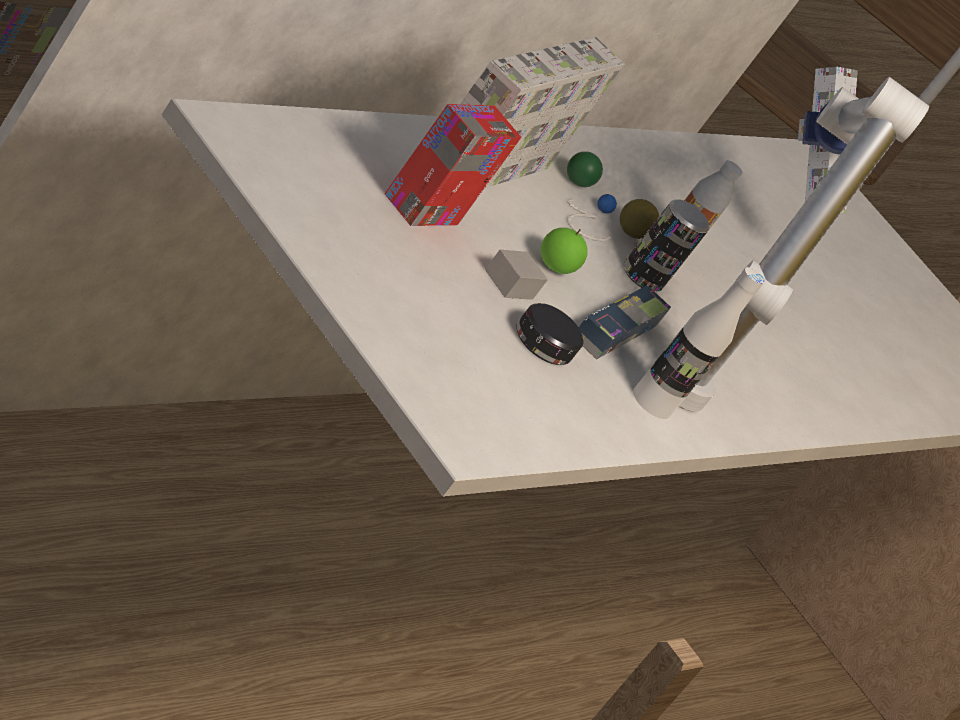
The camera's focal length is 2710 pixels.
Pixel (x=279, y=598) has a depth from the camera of 4.15 metres.
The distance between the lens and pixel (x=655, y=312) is 3.65 metres.
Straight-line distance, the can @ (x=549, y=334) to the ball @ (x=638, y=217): 0.45 metres.
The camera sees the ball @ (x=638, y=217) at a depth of 3.83 metres.
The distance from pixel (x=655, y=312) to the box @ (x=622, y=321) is 0.09 metres.
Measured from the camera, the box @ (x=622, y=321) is 3.57 metres away.
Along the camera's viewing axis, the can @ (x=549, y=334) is 3.44 metres out.
